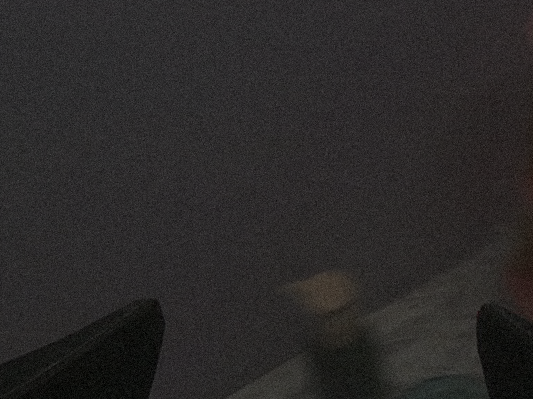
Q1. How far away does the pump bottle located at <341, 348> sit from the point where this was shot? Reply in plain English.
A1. Maybe 537 mm.

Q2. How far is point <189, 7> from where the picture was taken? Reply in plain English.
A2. Around 433 mm.

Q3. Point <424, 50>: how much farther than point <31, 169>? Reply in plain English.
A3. It's 118 mm farther away.

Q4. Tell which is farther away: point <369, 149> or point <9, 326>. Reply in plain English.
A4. It would be point <369, 149>.

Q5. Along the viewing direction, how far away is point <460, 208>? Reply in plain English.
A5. Estimated at 725 mm.

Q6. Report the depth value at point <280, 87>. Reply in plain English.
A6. I'd say 501 mm.

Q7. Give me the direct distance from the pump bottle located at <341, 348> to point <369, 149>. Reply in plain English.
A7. I get 217 mm.

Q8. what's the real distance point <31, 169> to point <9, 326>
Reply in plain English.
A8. About 158 mm apart.

